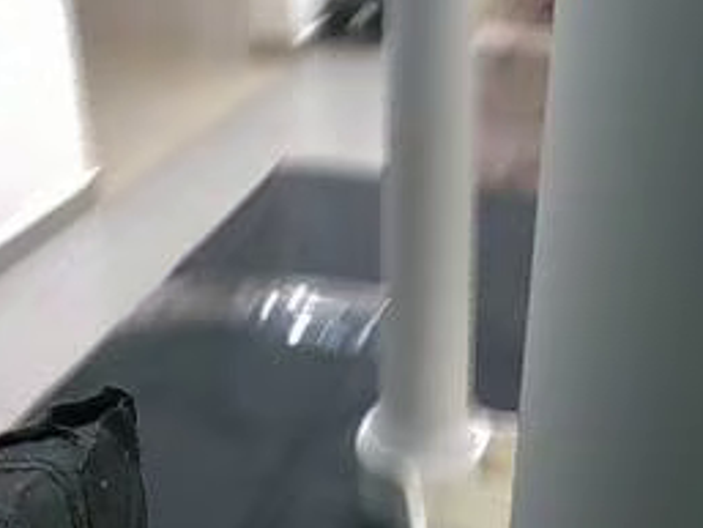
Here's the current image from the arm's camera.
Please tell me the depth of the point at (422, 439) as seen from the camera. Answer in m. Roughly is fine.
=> 0.44 metres.
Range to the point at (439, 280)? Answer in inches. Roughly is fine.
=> About 16 inches.
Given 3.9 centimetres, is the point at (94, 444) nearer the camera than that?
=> no
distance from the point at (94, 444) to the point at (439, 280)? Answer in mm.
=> Estimated: 324 millimetres.
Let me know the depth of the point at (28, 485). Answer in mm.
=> Roughly 80 millimetres.
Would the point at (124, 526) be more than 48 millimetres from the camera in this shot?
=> yes
